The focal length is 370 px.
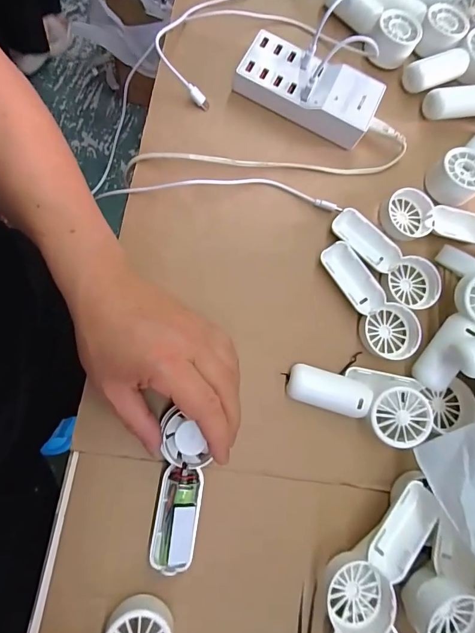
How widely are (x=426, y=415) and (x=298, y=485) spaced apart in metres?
0.114

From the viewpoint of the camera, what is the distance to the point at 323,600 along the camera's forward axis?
0.313 metres

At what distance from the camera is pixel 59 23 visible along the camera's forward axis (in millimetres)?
936

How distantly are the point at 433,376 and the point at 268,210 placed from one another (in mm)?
200

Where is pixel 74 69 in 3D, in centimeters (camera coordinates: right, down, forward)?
(-49.8, -75.9, 100.9)

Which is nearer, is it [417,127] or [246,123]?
[246,123]

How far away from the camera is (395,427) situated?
1.011 feet

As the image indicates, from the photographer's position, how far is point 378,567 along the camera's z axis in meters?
0.299

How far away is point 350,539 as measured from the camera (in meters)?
0.321

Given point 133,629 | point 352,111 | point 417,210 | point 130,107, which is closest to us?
point 133,629

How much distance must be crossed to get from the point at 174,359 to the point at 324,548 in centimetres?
20.0

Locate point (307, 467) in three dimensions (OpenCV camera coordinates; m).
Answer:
(0.055, 0.116, 0.322)

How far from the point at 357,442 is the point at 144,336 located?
20.1 centimetres

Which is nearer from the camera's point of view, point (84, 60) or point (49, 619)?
point (49, 619)

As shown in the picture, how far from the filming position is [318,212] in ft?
1.114

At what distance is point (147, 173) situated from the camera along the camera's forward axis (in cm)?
32.1

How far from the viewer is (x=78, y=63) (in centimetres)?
100.8

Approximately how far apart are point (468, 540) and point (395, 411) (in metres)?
0.084

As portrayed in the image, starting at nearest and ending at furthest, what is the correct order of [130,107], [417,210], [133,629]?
[133,629] < [417,210] < [130,107]

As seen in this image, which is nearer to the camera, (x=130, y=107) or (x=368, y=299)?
(x=368, y=299)

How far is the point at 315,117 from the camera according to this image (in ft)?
1.088

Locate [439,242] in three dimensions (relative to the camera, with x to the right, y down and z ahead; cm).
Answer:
(19.3, -7.7, 35.5)

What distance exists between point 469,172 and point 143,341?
0.338 metres
